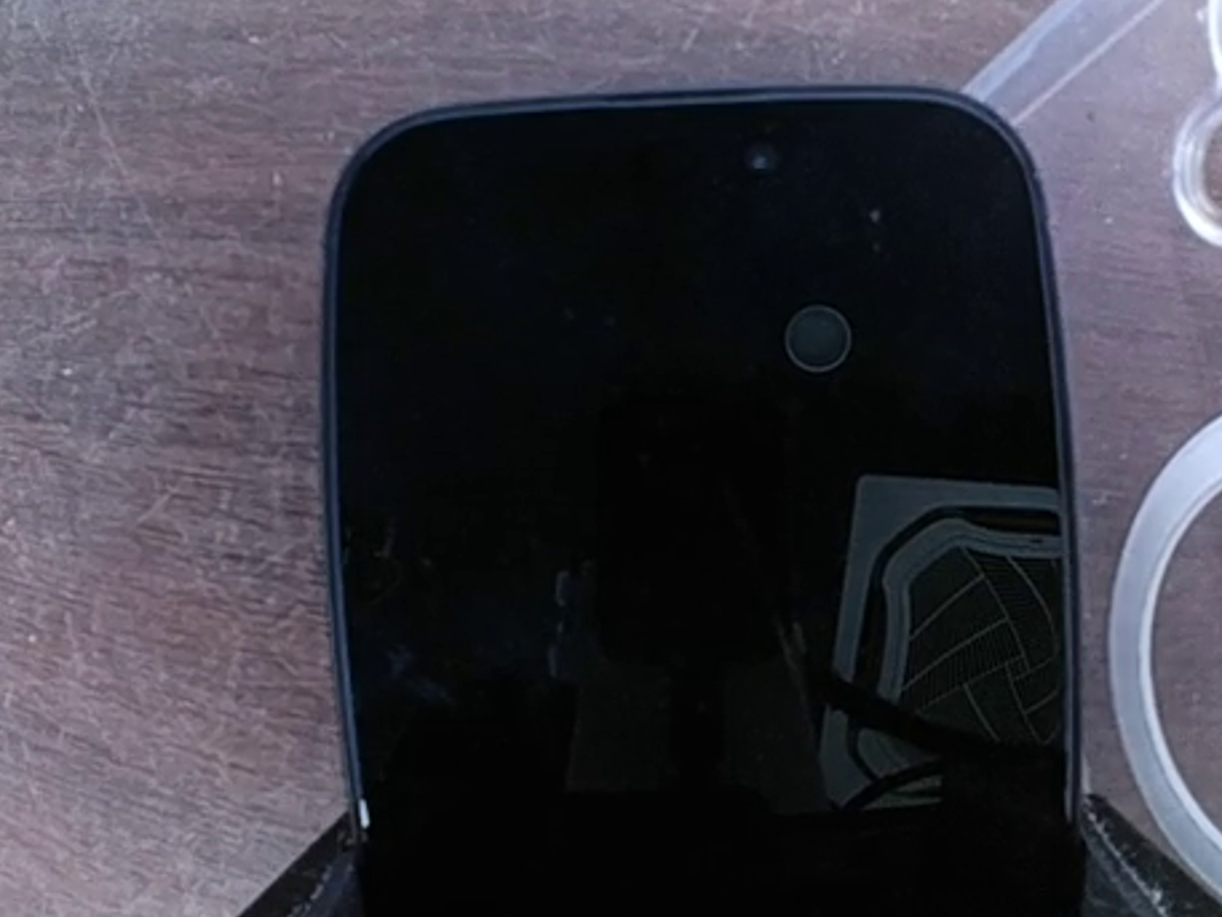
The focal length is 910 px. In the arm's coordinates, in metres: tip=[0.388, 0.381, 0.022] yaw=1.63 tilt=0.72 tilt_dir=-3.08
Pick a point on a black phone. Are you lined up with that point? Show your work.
Black phone: pixel (704, 610)
Going straight down, the gripper lands at: (736, 861)
Offset right in the image ≈ -0.002 m
Offset up in the image ≈ 0.028 m
Image right, in the arm's axes = (cos(yaw), sin(yaw)) = (cos(1.63), sin(1.63)) = (-0.059, 0.998)
Image up, in the arm's axes = (-sin(yaw), cos(yaw)) = (-0.998, -0.059)
Move = offset right · image right + offset up · image up = -0.002 · (-0.059, 0.998) + 0.028 · (-0.998, -0.059) = (-0.028, -0.004) m
New position = tip + move = (0.388, 0.381) + (-0.028, -0.004) = (0.360, 0.377) m
Distance to move = √((-0.028)² + (-0.004)²) = 0.028 m
Lined up (within 0.02 m)? 0.028 ≥ 0.02, so no
